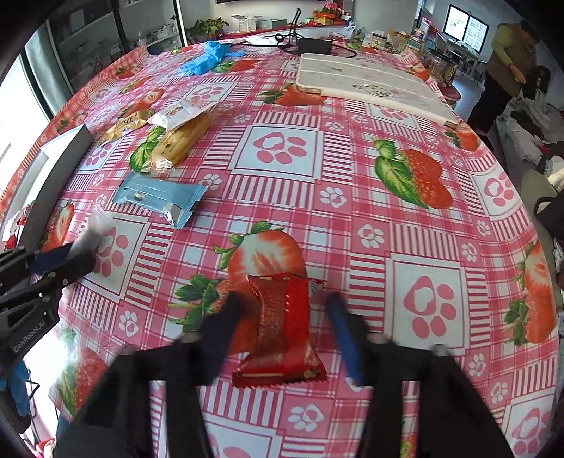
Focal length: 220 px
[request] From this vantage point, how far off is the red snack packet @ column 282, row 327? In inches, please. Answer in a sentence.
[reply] It's 3.7 inches away.
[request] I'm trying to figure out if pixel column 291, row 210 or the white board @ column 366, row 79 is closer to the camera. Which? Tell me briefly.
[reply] Going with pixel column 291, row 210.
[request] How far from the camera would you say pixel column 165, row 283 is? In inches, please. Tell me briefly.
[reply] Maybe 5.1 inches.
